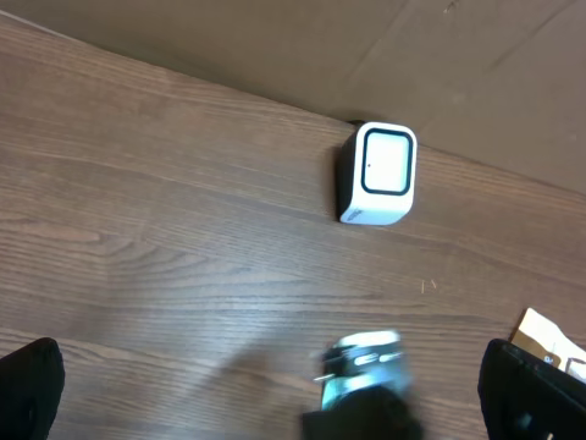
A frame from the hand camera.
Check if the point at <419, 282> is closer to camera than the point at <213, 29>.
no
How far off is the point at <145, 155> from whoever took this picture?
about 20.0 inches
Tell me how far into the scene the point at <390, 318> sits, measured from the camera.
about 21.7 inches
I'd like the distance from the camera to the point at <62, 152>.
about 18.7 inches
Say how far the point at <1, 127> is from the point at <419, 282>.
about 23.2 inches
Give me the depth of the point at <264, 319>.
about 19.5 inches
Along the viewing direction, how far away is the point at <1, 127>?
about 18.1 inches
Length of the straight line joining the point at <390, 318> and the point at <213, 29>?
about 17.6 inches
